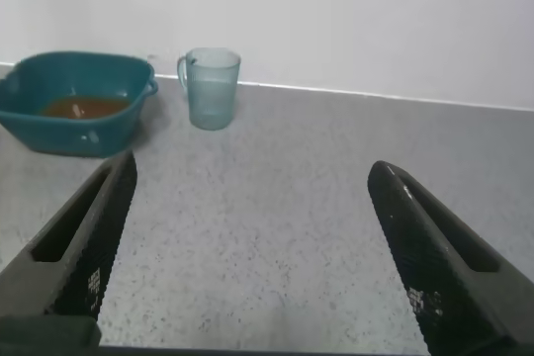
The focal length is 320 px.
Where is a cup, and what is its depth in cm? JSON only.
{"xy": [208, 100], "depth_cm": 49.4}
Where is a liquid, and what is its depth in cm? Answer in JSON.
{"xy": [78, 108], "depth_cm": 54.6}
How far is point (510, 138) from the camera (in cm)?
58.3
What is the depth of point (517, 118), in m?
0.65
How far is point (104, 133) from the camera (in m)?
0.41
